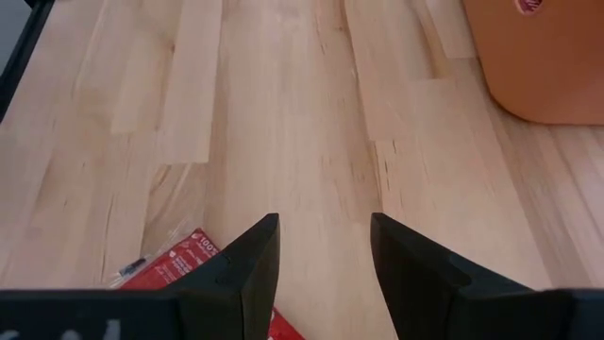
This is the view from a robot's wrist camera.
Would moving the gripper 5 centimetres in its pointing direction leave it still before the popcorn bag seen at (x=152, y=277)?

yep

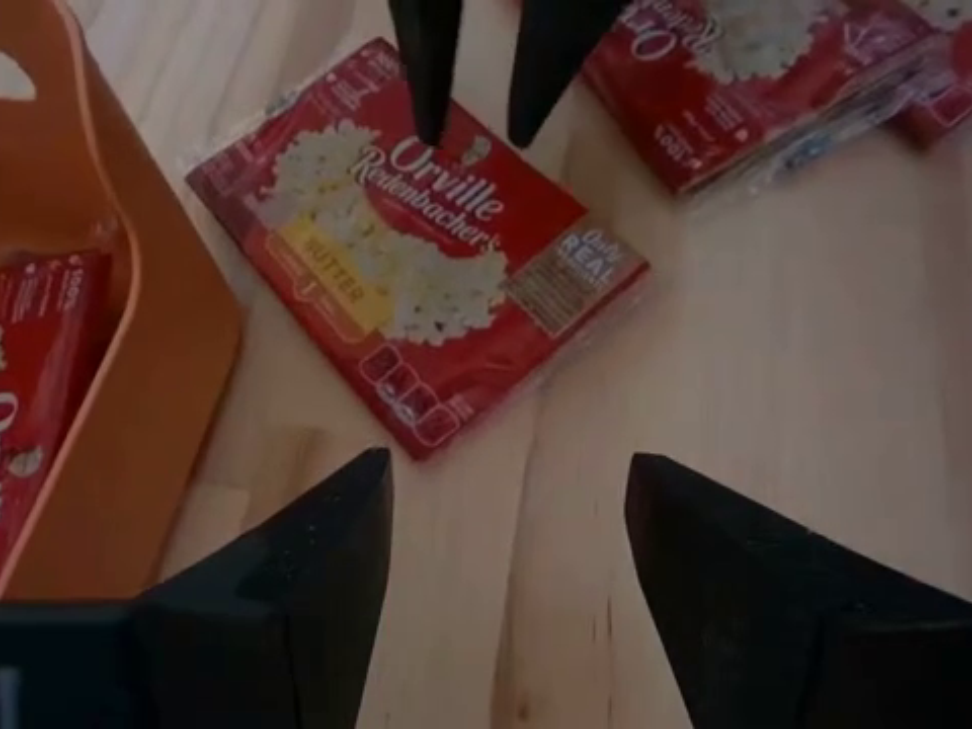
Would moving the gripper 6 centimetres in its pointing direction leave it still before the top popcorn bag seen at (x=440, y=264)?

yep

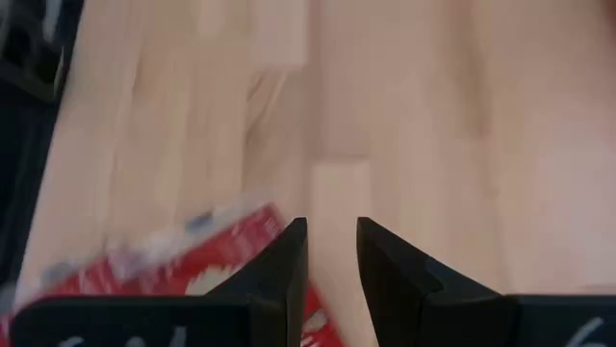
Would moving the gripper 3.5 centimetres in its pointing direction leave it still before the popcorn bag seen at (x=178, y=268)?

yep

